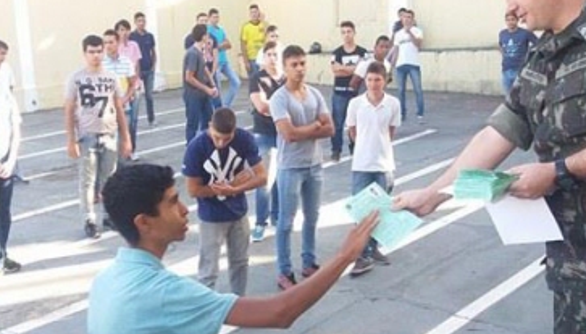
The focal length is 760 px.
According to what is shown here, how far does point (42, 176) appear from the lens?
1028 cm

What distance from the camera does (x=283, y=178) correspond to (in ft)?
20.3

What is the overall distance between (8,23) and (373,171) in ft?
38.1

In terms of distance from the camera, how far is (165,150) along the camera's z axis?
11.5m

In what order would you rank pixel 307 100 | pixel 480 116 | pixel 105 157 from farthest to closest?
pixel 480 116
pixel 105 157
pixel 307 100

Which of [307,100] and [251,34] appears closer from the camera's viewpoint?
[307,100]

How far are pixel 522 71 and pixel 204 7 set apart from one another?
1796 cm

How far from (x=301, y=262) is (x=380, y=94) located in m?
1.61

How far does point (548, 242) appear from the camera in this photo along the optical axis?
2.61 meters

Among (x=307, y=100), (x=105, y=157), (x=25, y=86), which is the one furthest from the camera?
(x=25, y=86)

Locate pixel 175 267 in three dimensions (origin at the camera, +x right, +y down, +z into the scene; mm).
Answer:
(-1036, 879, 6655)

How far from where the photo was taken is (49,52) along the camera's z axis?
1638 cm

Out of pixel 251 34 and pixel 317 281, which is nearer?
pixel 317 281

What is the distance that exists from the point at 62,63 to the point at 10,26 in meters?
1.52

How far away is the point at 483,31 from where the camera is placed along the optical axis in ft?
53.1

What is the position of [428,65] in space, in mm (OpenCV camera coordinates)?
(2988, -2249, 16908)

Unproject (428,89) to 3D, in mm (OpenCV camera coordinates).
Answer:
(2993, -1717, 16951)

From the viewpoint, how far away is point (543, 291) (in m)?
5.83

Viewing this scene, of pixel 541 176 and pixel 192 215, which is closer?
pixel 541 176

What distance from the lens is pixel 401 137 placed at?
11.9 metres

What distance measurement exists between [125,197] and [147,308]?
1.22ft

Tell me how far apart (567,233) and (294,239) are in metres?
4.94

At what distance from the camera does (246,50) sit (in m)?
14.7
